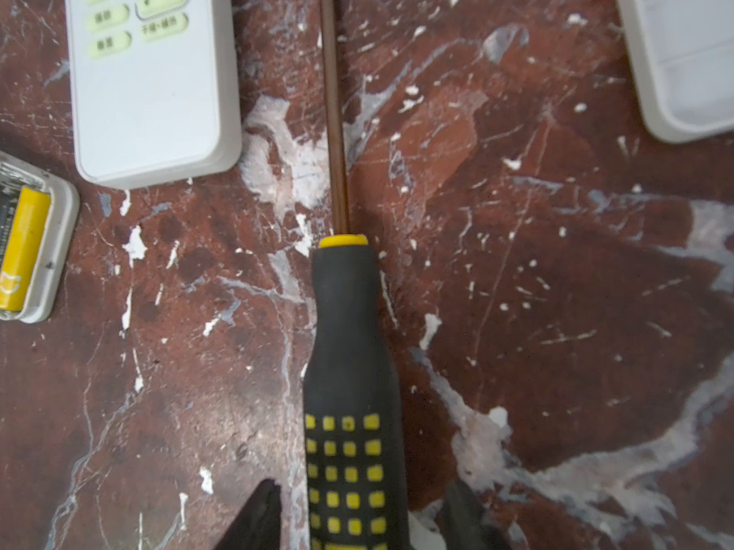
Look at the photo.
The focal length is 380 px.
Operator: From the camera's view, is it untrue that the batteries at pixel (17, 249) is not to the right of the screwdriver at pixel (352, 407)?
A. no
B. yes
Robot: A.
Operator: If objects were handed over in order from the top of the image to the bottom, which of the batteries at pixel (17, 249) or the screwdriver at pixel (352, 407) would be handed over last?
A. the screwdriver
B. the batteries
Robot: A.
Operator: If someone wrongly assumed the screwdriver at pixel (352, 407) and the batteries at pixel (17, 249) were equally far from the camera, would they underestimate or overestimate how big the batteries at pixel (17, 249) is compared with the screwdriver at pixel (352, 407)?
A. underestimate
B. overestimate
Robot: A.
Operator: For a vector drawn from the screwdriver at pixel (352, 407) to the batteries at pixel (17, 249) in image coordinates, does its horizontal component point right or left?
A. left
B. right
Robot: A.
Operator: If we cropped this photo down to only its right half, would the part of the loose cover at pixel (720, 38) still be in it?
A. yes
B. no
Robot: A.
